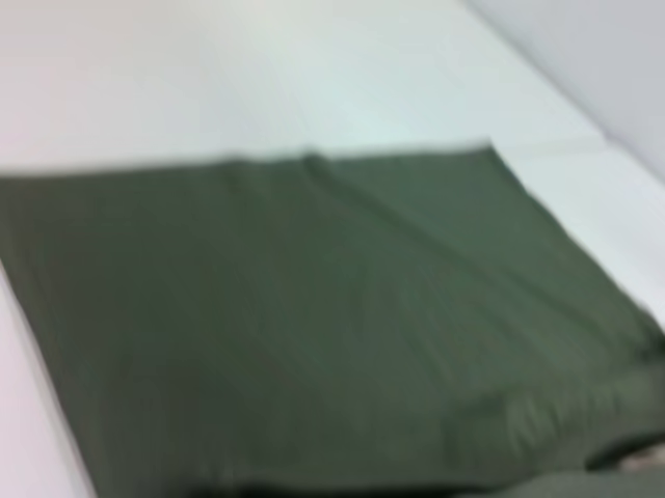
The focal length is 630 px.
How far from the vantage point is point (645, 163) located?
0.866 meters

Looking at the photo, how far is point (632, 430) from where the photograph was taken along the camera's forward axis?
45.4cm

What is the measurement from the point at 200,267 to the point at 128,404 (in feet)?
0.341

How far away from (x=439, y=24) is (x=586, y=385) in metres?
0.595

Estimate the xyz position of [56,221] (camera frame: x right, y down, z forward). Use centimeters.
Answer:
(-15.1, -1.8, 36.0)

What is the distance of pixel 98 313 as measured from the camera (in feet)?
1.082

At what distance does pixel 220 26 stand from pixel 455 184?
266 mm

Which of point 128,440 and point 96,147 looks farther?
point 96,147

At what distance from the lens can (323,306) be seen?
0.405 m

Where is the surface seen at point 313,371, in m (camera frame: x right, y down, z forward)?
(-0.007, 0.069, 0.364)

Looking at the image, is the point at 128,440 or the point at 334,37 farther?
the point at 334,37

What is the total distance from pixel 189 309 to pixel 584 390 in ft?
0.961

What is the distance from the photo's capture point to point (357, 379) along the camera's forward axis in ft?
1.234

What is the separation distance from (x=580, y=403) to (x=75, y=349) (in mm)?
339

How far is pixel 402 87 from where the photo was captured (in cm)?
69.3

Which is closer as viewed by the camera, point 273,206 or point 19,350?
point 19,350

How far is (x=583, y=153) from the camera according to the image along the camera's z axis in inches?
31.26

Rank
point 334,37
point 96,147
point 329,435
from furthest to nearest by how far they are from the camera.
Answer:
1. point 334,37
2. point 96,147
3. point 329,435

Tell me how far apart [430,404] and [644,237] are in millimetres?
435

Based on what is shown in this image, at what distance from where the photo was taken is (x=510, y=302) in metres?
0.497

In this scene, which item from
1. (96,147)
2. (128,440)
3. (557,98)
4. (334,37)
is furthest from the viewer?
(557,98)

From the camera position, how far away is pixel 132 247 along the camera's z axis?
371 mm

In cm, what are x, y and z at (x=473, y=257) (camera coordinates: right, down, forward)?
(12.1, 0.4, 51.8)
